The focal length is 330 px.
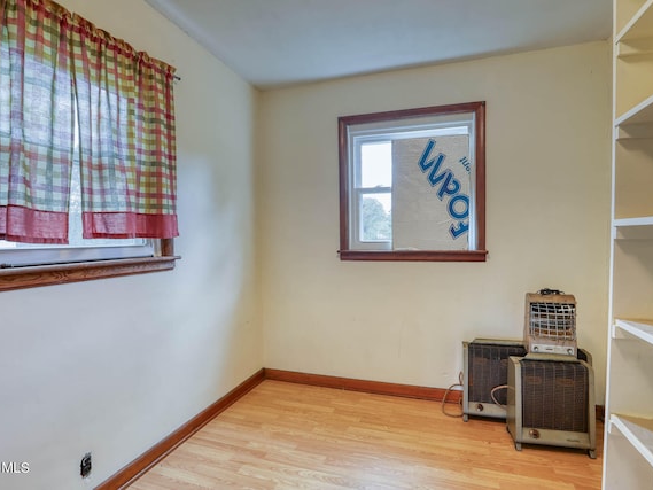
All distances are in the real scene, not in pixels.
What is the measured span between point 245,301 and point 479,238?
1778 millimetres

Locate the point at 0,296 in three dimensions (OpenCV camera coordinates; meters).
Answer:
(-1.12, 0.18, 1.17)

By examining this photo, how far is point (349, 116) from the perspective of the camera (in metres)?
2.50

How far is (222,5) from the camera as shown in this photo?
171 cm

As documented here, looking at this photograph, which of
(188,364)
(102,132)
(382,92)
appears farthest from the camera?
(382,92)

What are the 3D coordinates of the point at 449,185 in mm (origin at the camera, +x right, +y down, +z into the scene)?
(865, -419, 2308)

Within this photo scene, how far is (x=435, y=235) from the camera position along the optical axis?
2.34 m

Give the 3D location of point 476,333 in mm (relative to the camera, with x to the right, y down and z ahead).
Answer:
(1048, 615, 2279)

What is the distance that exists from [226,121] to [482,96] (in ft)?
5.81

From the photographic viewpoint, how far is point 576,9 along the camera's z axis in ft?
5.58

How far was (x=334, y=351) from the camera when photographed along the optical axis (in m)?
2.63

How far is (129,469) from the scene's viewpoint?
5.30 ft

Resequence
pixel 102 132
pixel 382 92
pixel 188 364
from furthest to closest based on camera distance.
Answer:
pixel 382 92, pixel 188 364, pixel 102 132

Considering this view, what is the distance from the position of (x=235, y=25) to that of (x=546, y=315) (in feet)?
7.95

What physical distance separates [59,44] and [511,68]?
2.43m

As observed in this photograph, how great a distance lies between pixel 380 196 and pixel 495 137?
34.1 inches

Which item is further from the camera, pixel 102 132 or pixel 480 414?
pixel 480 414

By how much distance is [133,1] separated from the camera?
1.65 meters

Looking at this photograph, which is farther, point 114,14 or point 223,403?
point 223,403

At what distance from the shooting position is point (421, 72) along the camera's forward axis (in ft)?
7.66

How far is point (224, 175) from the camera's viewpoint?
2.34 meters

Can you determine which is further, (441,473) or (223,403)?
(223,403)

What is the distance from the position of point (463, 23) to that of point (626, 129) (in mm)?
1228
